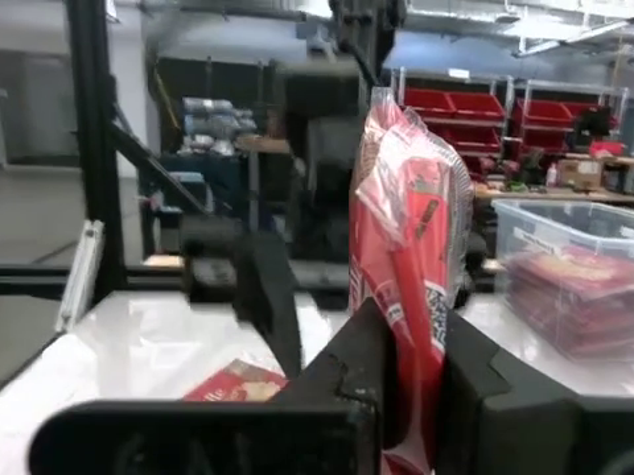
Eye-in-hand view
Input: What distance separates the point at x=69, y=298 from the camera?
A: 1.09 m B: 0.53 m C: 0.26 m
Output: B
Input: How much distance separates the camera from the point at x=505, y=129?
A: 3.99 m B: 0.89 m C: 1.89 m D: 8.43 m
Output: A
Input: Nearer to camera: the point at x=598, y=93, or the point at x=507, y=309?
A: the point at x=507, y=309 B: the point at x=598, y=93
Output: A
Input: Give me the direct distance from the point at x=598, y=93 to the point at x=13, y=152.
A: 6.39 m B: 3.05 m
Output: A
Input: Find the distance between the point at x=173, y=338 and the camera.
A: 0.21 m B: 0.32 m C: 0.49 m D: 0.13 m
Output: C
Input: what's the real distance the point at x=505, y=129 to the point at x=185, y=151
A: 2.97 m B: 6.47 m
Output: A
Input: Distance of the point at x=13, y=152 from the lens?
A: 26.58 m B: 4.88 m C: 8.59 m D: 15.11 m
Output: B
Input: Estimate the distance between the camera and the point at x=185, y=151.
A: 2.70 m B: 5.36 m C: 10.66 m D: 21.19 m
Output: A
